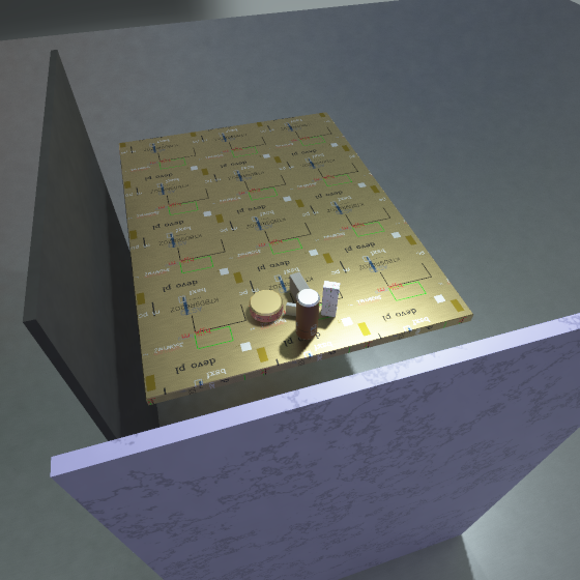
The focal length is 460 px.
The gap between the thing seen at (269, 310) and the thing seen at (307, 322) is 52 mm.
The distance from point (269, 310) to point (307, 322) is 117 mm.
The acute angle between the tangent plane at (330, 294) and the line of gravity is 0°.
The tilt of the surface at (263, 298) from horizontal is 0°.
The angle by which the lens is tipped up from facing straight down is 41°.
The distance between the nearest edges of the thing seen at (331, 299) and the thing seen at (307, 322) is 38 mm.
